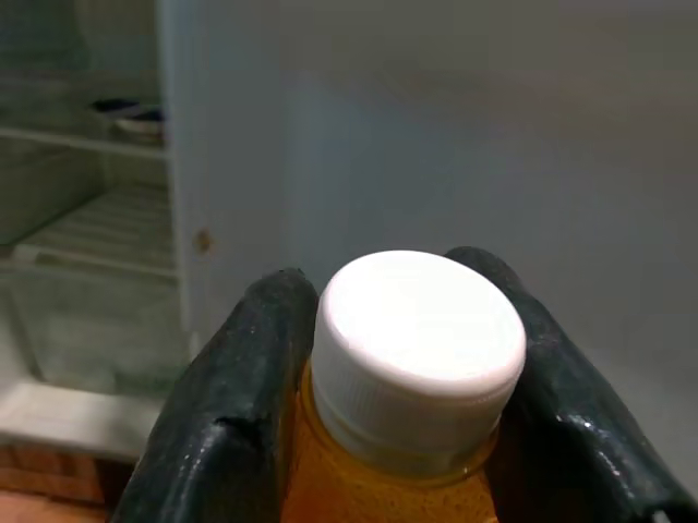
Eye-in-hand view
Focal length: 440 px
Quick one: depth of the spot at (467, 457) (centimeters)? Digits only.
6.1

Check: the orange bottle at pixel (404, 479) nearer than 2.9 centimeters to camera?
Nope.

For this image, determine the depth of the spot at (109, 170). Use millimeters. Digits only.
819

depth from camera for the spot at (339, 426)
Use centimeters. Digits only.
6.1

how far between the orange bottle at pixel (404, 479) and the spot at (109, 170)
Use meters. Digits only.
0.909

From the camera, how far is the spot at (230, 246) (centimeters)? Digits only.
27.3

